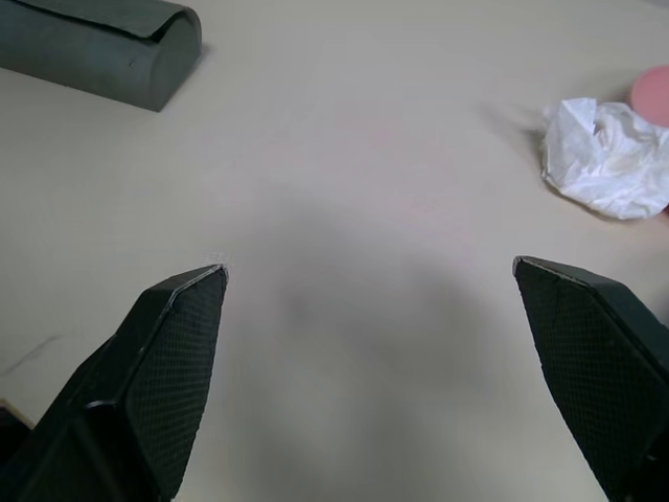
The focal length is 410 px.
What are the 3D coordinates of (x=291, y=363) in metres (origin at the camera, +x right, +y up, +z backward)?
(-0.012, -0.036, -0.128)

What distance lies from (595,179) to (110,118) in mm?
251

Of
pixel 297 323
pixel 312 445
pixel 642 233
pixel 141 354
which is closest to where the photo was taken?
pixel 141 354

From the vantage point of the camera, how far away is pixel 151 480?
0.061m

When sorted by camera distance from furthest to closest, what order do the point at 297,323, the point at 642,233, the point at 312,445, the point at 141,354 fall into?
1. the point at 642,233
2. the point at 297,323
3. the point at 312,445
4. the point at 141,354

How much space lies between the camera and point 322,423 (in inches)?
4.54

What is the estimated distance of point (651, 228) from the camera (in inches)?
8.48

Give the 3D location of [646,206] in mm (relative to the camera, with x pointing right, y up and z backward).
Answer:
(161, 22, -206)

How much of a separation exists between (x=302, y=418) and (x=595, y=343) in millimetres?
77

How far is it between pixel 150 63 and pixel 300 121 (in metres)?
0.081

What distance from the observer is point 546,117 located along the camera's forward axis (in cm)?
22.3

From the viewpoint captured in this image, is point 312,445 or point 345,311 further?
point 345,311

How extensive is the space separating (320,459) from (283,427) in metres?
0.013

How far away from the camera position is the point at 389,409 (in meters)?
0.115

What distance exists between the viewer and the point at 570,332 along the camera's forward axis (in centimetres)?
7.6

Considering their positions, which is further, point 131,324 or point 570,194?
point 570,194

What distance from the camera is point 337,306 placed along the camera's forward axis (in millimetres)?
150

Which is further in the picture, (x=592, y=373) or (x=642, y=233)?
(x=642, y=233)

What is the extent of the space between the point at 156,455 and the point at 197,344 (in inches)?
0.85

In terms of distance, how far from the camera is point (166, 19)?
20.8cm

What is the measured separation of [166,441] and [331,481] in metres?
0.054

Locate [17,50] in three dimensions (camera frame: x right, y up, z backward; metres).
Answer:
(-0.161, 0.102, -0.209)

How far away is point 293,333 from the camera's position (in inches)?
5.43
